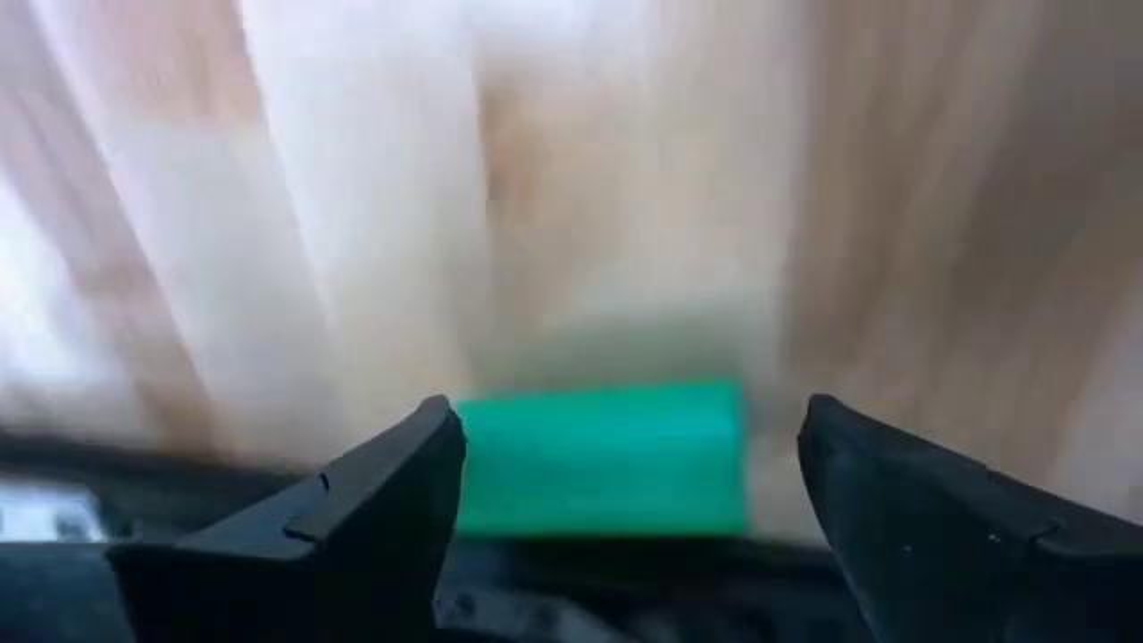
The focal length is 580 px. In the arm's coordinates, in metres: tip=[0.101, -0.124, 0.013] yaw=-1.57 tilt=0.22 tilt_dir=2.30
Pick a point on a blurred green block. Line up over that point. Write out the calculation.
Blurred green block: at (599, 456)
Going straight down, the gripper lands at: (630, 427)
Error right in the image ≈ -0.005 m
Error up in the image ≈ -0.004 m
Image right, in the arm's axes = (cos(yaw), sin(yaw)) = (cos(-1.57), sin(-1.57)) = (0.001, -1.000)
Image up, in the arm's axes = (-sin(yaw), cos(yaw)) = (1.000, 0.001)
Move = error right × image right + error up × image up = -0.005 × (0.001, -1.000) + (-0.004) × (1.000, 0.001) = (-0.004, 0.005) m
Goal = tip + move = (0.101, -0.124) + (-0.004, 0.005) = (0.097, -0.119) m
Length of the move = √((-0.004)² + 0.005²) = 0.006 m
Lined up already (within 0.02 m)? 0.006 < 0.02, so yes
